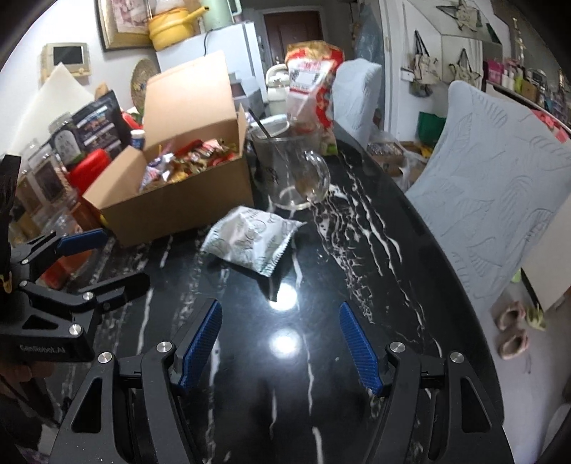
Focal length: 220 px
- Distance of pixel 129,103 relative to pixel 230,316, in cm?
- ~102 centimeters
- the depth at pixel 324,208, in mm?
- Estimated at 298 millimeters.
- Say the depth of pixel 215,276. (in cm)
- The camera is 24 centimeters from pixel 215,276.
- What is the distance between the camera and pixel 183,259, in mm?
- It's 269 millimeters away.
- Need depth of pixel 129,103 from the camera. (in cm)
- Its depth is about 64 centimeters.
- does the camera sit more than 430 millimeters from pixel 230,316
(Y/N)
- N
